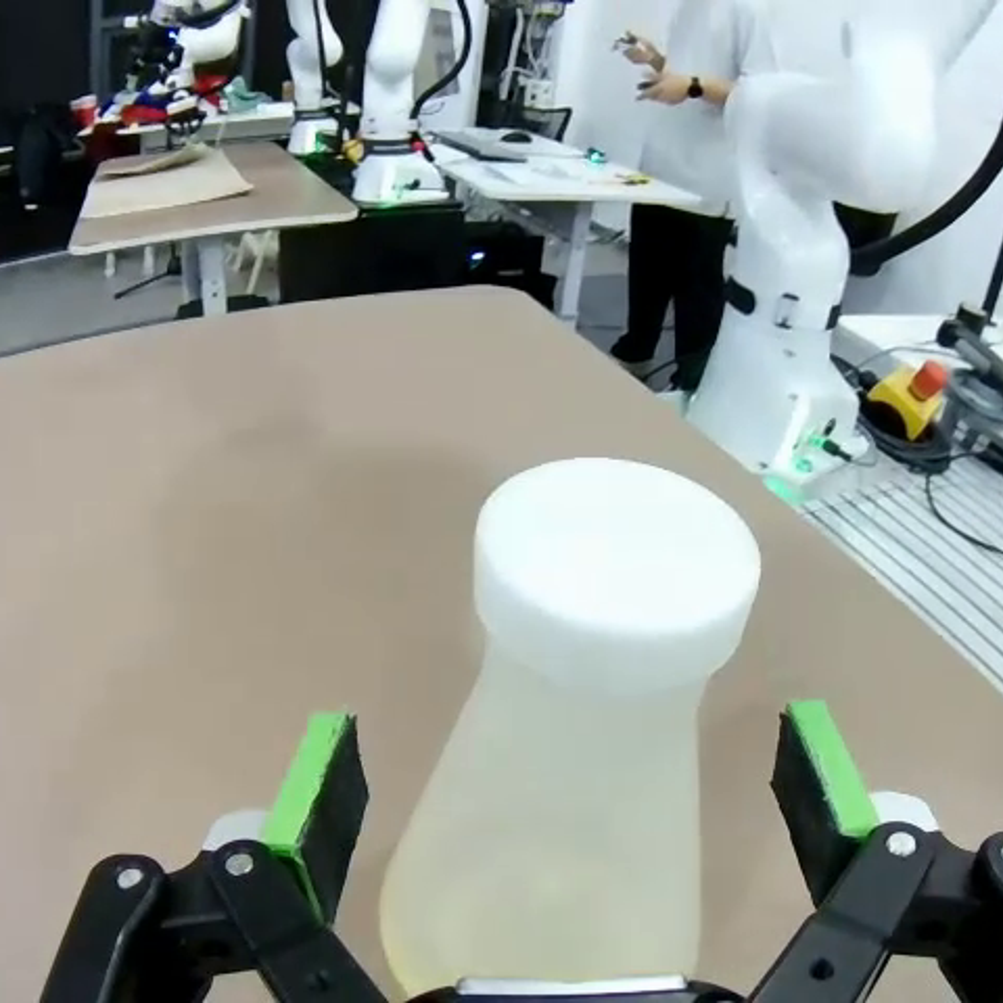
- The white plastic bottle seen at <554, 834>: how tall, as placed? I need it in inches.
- Around 6.8 inches
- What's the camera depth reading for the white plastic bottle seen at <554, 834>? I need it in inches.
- Around 5.5 inches
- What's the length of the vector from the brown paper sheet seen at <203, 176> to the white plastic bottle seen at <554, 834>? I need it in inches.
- Around 76.9 inches
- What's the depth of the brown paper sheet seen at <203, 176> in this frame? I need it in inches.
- Around 63.1 inches
